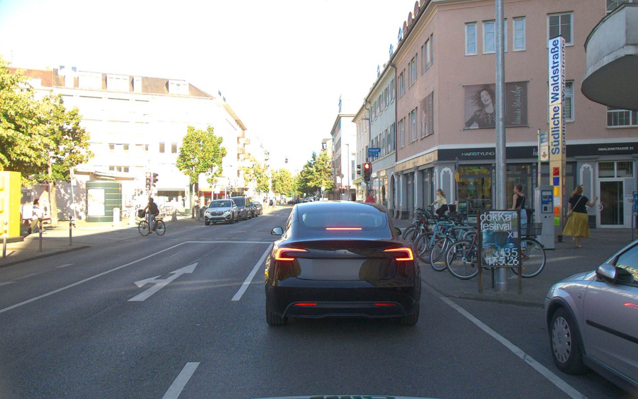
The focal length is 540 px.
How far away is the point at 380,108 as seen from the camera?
48.1 m

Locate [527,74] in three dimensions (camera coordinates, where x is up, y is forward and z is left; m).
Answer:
(5.65, 26.08, -9.89)

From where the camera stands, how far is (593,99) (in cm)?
1291

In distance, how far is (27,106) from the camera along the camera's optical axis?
2057cm

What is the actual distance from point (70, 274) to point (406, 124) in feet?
90.6

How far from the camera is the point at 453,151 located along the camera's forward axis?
27.1 metres

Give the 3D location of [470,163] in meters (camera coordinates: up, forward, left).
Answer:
(1.57, 27.09, -7.38)

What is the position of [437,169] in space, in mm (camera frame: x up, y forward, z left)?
(1319, 27562, -5817)

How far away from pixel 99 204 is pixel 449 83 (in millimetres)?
24007

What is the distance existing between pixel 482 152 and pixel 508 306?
2015 cm

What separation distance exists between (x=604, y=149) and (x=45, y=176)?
31413 mm

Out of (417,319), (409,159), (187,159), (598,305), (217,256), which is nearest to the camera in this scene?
(598,305)

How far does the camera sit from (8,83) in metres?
19.8

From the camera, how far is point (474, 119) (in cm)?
2689

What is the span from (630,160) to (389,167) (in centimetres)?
2044

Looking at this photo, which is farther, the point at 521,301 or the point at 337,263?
the point at 521,301

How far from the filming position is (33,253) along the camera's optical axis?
53.0ft

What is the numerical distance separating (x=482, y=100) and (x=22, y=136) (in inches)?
809

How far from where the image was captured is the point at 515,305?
766 cm

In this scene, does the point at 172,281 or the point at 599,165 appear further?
the point at 599,165

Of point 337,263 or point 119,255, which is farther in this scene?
point 119,255

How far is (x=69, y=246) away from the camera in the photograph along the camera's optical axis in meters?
18.3

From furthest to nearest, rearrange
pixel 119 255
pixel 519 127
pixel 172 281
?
pixel 519 127 > pixel 119 255 > pixel 172 281
